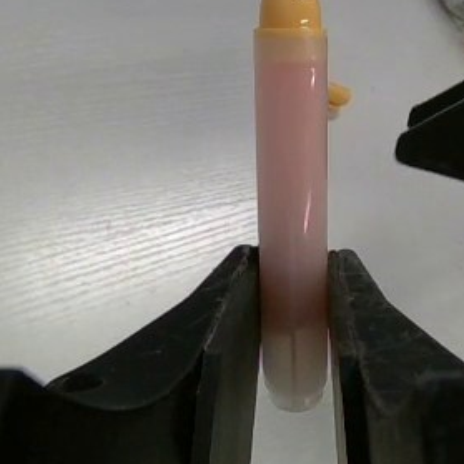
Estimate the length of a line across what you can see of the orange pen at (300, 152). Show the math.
Real size ≈ 1.4 cm
Endpoints: (256, 152), (326, 152)
Apparent size = 326 − 256 = 70 px
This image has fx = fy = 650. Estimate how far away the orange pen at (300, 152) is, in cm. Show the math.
Depth = focal length × real size ÷ apparent size = 650 × 1.4 ÷ 70 = 13.0 cm
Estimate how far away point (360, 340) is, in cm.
9.0
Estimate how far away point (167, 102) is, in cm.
43.7
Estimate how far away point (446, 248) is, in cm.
49.6
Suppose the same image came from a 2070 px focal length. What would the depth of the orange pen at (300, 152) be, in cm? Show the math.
Depth = focal length × real size ÷ apparent size = 2070 × 1.4 ÷ 70 = 41.4 cm
